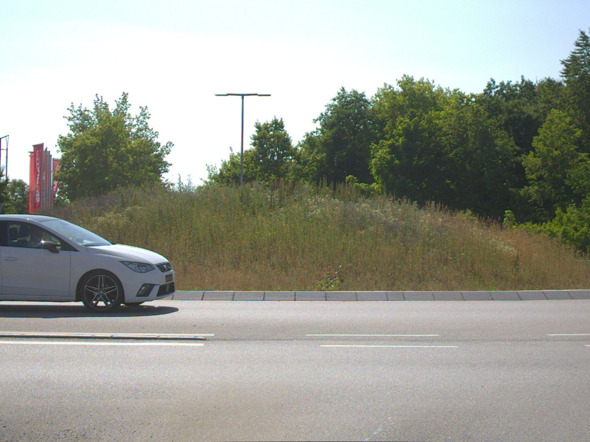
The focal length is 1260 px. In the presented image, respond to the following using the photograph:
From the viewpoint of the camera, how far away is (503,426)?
8612mm

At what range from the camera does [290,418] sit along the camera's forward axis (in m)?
8.82

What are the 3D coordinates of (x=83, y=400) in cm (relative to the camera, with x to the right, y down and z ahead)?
(-160, 135, 961)

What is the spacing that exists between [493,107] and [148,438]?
69177 mm

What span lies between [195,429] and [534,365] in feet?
16.1

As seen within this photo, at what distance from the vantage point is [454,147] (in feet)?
248

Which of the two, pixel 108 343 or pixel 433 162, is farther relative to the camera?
pixel 433 162

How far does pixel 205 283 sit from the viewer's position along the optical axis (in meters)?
26.0

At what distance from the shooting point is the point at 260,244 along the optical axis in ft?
94.8

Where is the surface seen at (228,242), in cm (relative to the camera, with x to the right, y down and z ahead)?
(-154, 50, 2946)

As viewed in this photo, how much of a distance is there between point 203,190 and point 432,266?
9.42m

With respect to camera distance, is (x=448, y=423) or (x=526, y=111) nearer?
(x=448, y=423)

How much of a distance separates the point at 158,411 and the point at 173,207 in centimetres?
2326

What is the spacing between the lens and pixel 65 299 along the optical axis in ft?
60.7

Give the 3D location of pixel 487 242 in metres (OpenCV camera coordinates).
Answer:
(4.37, 0.49, 28.68)

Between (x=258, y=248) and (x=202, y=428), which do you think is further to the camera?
(x=258, y=248)

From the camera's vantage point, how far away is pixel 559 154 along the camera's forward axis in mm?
69271

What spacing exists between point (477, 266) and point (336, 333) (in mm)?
12827

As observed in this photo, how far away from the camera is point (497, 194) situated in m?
73.8

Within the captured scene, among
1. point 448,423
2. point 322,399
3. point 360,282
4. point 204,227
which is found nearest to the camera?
point 448,423

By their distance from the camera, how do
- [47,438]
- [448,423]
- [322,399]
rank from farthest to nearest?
1. [322,399]
2. [448,423]
3. [47,438]

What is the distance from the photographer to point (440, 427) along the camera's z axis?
336 inches

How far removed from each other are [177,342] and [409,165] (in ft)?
193
